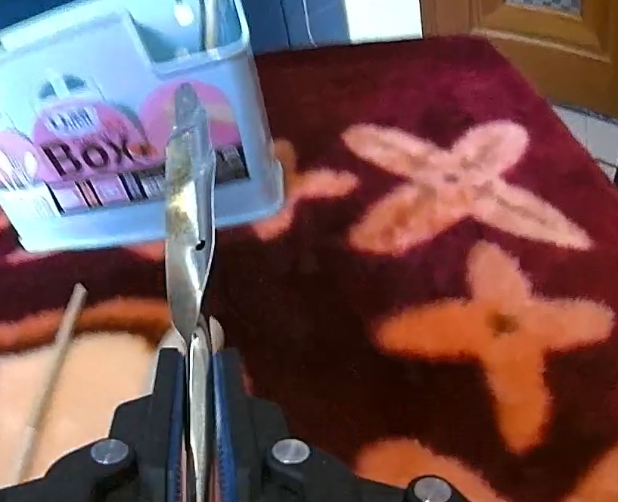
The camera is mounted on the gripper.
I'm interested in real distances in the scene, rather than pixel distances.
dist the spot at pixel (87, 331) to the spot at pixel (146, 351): 4 cm
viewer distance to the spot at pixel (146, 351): 20 cm
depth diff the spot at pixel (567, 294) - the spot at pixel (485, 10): -108 cm
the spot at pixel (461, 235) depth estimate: 24 cm
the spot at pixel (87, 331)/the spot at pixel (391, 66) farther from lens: The spot at pixel (391, 66)
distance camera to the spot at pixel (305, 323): 21 cm
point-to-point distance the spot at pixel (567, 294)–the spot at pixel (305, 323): 13 cm
